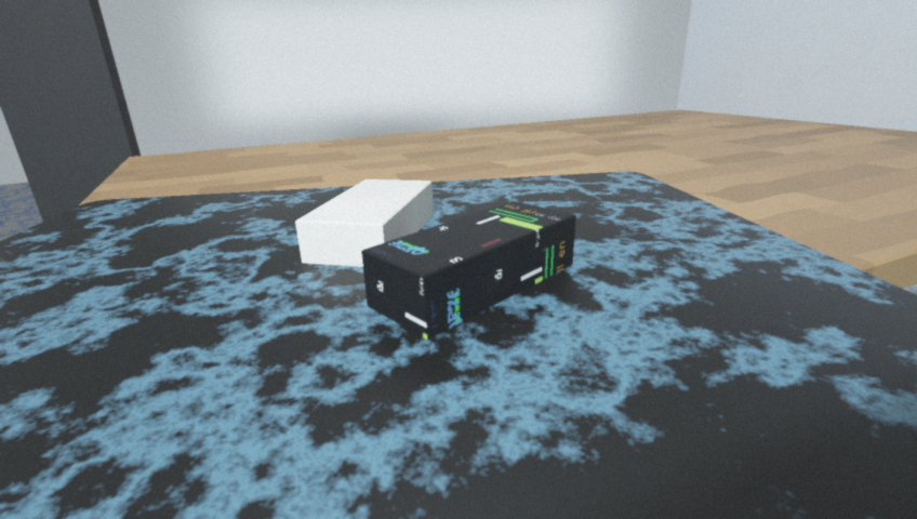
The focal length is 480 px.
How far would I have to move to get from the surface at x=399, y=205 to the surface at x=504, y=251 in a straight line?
102 millimetres
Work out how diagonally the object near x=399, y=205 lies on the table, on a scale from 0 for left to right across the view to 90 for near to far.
78°
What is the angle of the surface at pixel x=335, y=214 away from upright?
90°
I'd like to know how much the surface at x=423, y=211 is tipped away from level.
90°
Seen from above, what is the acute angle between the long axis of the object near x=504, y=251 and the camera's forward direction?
46°
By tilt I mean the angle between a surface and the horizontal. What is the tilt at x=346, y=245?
90°
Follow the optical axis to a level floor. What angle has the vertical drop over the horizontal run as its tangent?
22°
